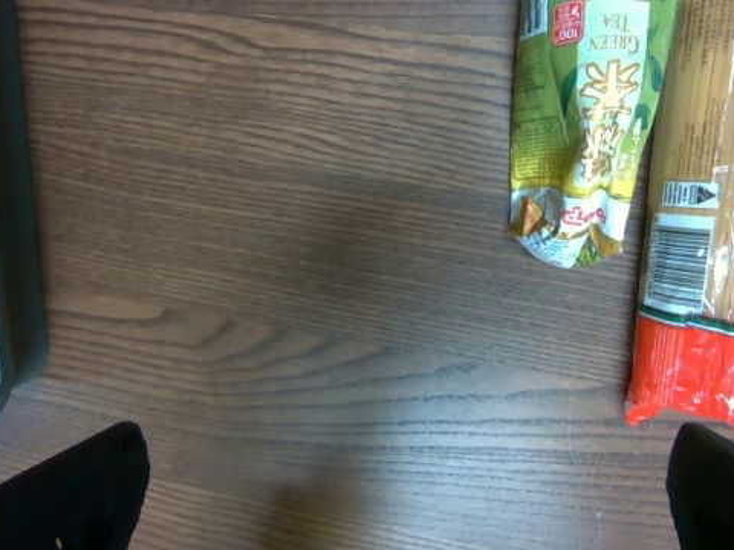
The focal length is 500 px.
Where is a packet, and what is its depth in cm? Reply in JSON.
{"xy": [592, 48], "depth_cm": 18.7}
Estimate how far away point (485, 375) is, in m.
0.28
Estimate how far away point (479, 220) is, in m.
0.26
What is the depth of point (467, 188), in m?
0.26
